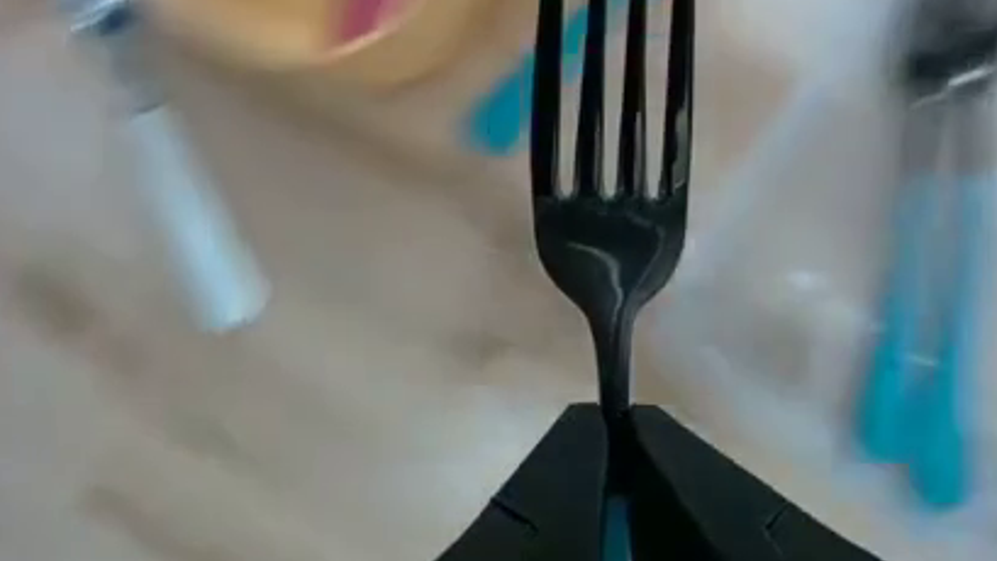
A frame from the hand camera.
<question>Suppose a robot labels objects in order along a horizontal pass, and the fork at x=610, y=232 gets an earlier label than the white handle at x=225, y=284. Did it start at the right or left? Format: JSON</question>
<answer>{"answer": "right"}</answer>
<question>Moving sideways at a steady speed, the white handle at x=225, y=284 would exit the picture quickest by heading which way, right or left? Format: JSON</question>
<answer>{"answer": "left"}</answer>
